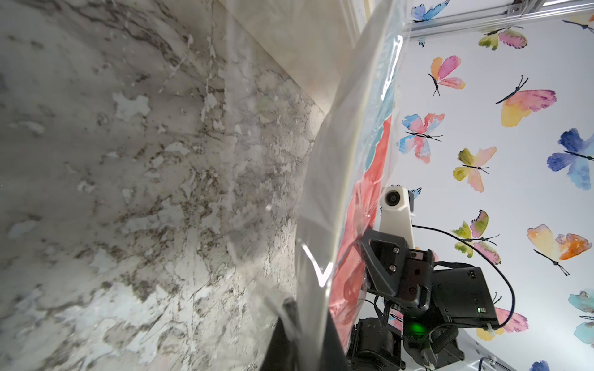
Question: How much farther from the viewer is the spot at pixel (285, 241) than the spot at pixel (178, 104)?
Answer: 146 mm

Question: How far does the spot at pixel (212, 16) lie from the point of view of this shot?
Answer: 133 mm

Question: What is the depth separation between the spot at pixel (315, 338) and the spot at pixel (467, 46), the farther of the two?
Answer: 573 mm

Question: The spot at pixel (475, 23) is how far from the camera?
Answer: 608 mm

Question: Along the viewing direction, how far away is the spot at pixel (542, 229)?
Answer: 562 mm

